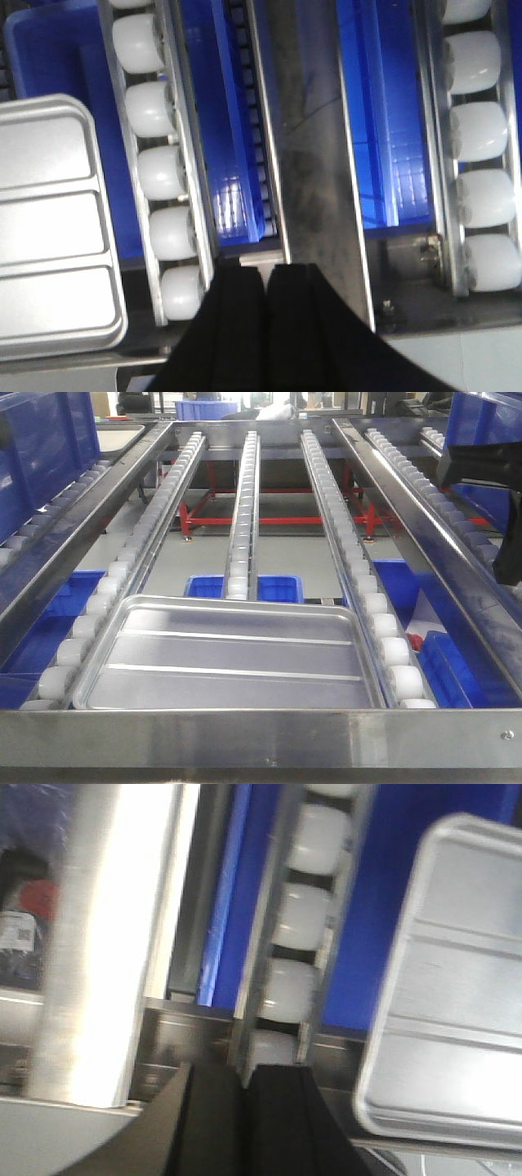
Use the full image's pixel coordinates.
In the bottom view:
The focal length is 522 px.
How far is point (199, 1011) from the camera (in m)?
0.278
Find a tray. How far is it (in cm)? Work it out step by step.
Position in the image: (491, 981)
Edge pixels: (464, 1155), (499, 824)
Size in pixels = √((499 − 464)² + (1155 − 824)²) = 333 px
True size ≈ 15.2 cm
Depth = focal length × true size ÷ size in pixels = 522 × 15.2 ÷ 333 = 23.8 cm
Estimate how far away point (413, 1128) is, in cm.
24.5
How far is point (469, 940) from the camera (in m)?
0.241
